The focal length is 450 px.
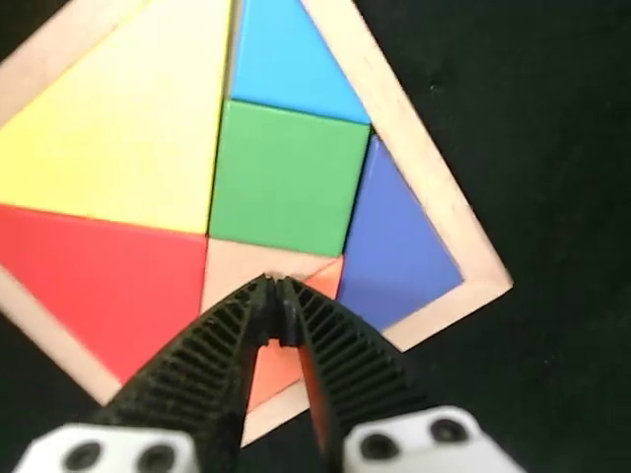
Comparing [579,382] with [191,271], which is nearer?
[191,271]

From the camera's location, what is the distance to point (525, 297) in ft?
0.45

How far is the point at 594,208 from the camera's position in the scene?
0.13 meters

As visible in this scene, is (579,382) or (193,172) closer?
(193,172)

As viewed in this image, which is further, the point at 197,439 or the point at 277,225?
the point at 277,225

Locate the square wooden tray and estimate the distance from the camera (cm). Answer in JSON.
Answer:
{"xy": [436, 197], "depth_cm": 11.8}

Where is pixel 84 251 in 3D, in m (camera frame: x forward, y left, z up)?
(0.122, 0.061, -0.006)

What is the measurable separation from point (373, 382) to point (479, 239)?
0.05 metres

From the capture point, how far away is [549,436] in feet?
0.51

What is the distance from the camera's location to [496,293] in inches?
5.01

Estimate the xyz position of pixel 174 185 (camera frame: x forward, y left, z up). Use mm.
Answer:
(117, 35, 12)

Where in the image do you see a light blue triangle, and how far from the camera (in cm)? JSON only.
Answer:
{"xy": [286, 64], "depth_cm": 10.8}

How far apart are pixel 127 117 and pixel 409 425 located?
9.4 cm

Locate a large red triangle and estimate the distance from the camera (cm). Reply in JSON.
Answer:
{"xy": [99, 286], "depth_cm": 12.6}

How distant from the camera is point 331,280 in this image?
4.93 inches

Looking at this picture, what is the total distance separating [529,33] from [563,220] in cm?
5.2

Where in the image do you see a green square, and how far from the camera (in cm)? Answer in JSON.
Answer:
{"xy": [286, 176], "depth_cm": 11.5}

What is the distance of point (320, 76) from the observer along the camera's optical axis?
109mm

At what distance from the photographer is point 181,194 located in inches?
4.64

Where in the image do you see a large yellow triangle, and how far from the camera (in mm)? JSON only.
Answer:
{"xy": [118, 128], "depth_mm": 112}

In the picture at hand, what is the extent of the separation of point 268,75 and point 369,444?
0.08 metres

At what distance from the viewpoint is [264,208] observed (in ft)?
0.39
